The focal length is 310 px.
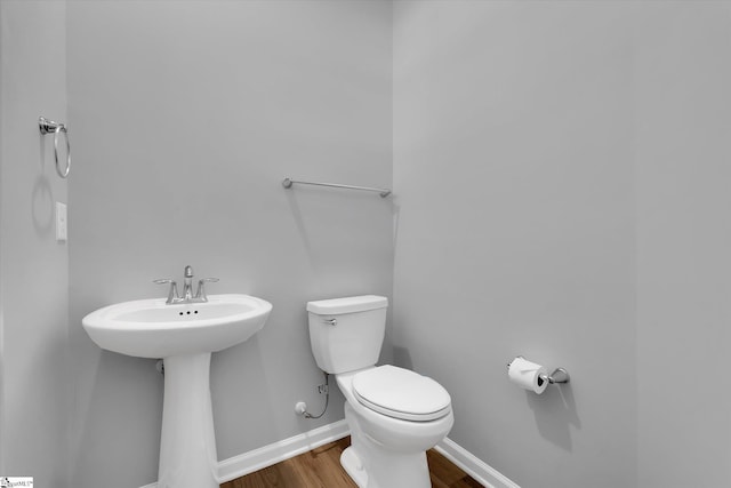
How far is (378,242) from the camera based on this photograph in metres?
1.87

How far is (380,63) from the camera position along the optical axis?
1866mm

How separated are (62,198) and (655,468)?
2.06 meters

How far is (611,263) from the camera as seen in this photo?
0.99 meters

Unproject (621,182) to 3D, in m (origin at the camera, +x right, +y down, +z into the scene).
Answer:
(0.79, -0.19, 0.96)

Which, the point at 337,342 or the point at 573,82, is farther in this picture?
the point at 337,342

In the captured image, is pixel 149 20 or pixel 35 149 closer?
pixel 35 149

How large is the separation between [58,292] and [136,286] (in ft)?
0.73

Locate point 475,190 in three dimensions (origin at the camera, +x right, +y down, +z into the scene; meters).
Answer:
(0.50, -0.24, 1.42)

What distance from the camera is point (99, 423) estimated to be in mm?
1185

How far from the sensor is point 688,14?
83cm

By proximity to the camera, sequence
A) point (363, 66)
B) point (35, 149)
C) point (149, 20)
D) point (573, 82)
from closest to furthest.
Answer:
point (35, 149), point (573, 82), point (149, 20), point (363, 66)

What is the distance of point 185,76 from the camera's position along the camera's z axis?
1.34m

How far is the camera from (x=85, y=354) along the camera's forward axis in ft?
3.84

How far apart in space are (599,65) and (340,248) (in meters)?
1.29

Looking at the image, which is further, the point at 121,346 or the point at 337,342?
the point at 337,342

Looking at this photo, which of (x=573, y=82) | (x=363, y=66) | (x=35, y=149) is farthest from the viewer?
(x=363, y=66)

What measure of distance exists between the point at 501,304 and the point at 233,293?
118 centimetres

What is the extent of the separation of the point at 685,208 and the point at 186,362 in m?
1.62

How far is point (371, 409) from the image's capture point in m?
1.16

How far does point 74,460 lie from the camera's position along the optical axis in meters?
1.15

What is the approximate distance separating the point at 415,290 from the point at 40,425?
4.97ft

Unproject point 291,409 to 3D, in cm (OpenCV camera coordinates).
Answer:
(-37, 83, 158)
